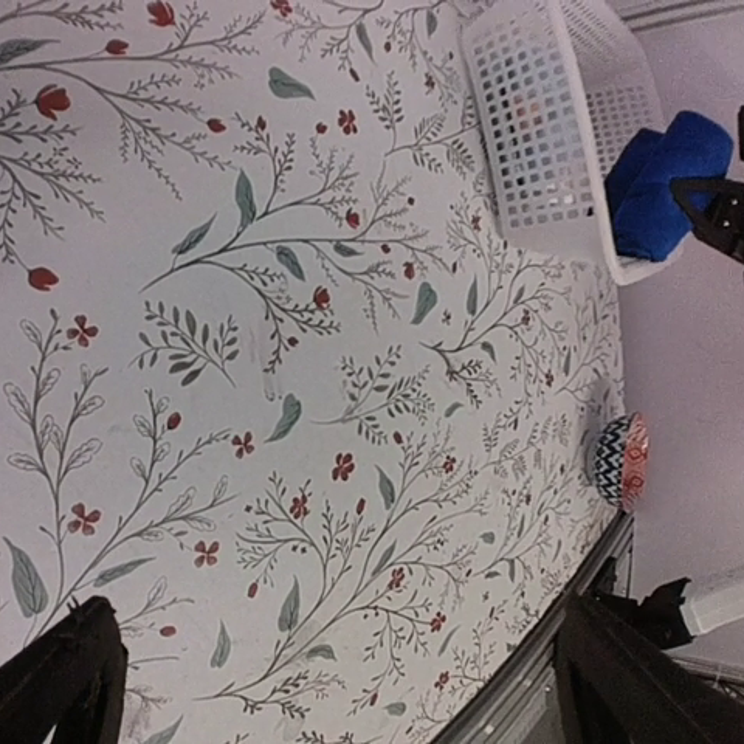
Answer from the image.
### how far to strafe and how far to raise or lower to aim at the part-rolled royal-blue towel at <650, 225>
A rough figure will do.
Right: 26 cm, up: 3 cm

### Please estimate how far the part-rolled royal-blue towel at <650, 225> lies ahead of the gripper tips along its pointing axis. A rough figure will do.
Roughly 33 cm

